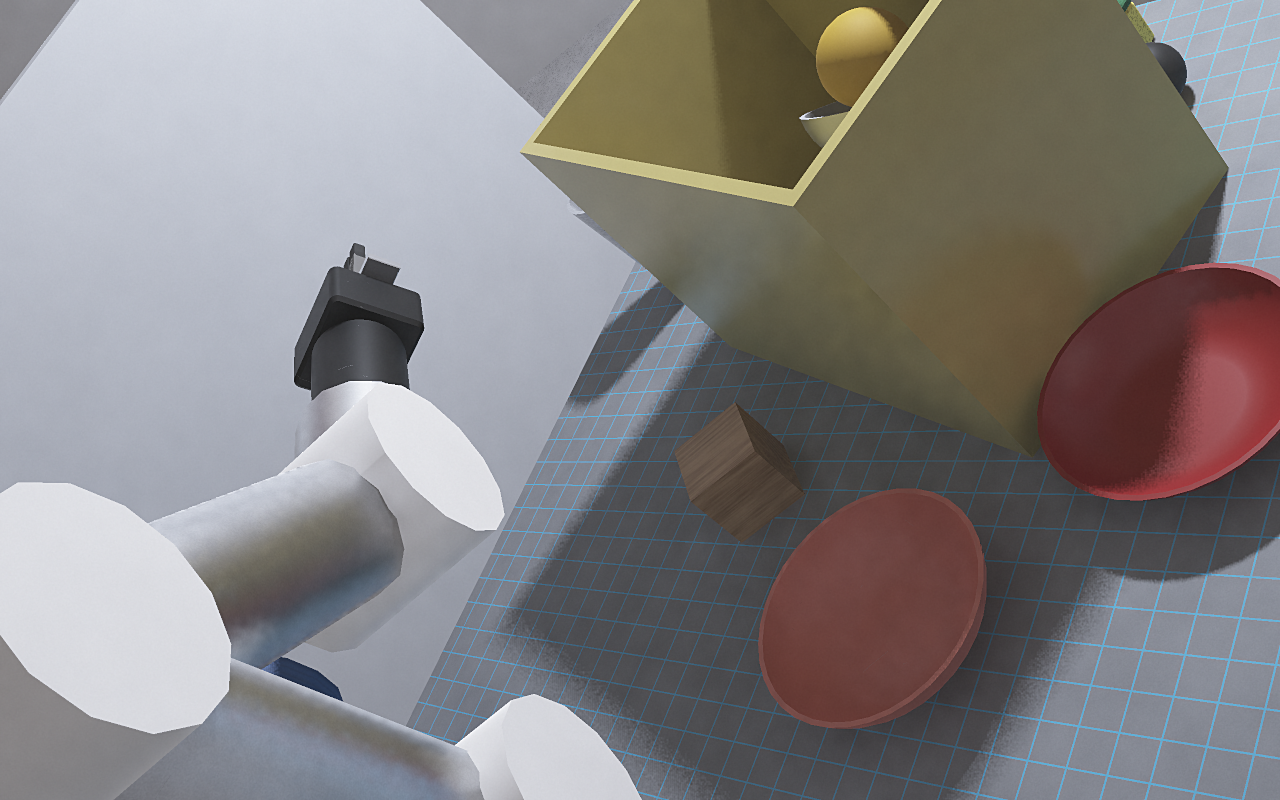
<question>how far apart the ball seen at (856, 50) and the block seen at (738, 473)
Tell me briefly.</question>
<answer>Just about 25.6 cm.</answer>
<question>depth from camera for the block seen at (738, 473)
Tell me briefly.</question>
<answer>Looks like 84.2 cm.</answer>
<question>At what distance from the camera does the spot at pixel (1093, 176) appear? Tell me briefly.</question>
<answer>Close to 72.7 cm.</answer>
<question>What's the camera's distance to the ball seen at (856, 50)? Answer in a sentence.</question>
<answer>It's about 76.9 cm away.</answer>
